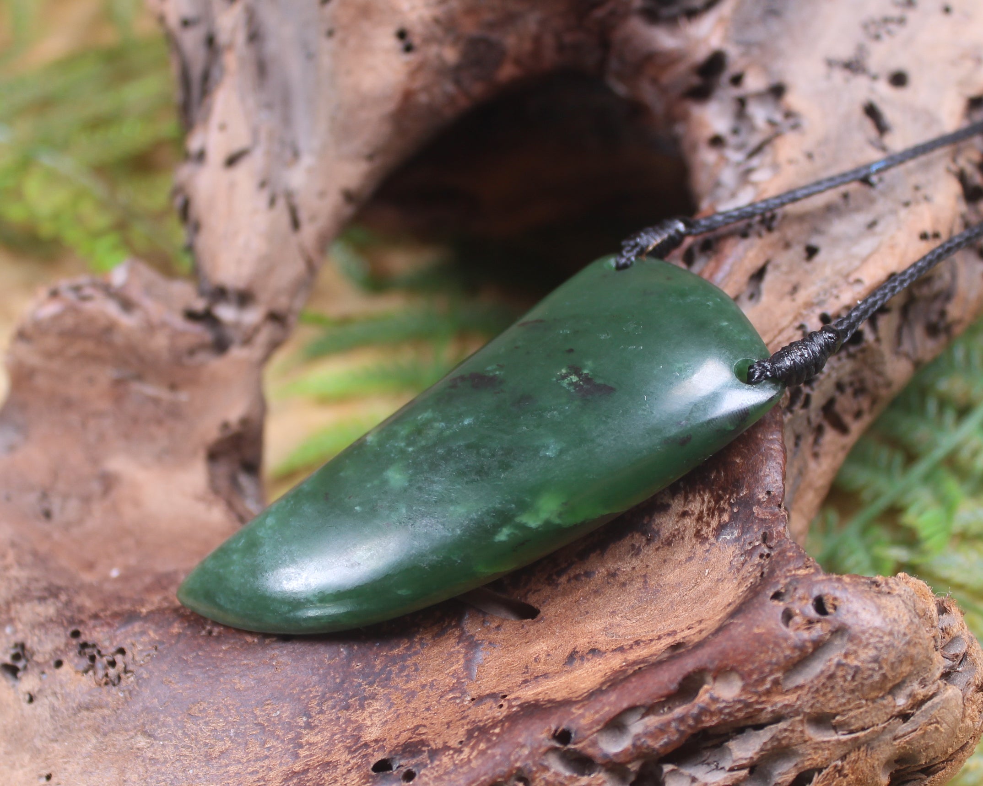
### The green jade pendant at (x=502, y=459) and point (x=422, y=642): distance?
approx. 22 mm

### i need the depth for the green jade pendant
approx. 122 mm

### Of point (x=735, y=59) and point (x=422, y=642), which is a longer way from the camera?
point (x=735, y=59)

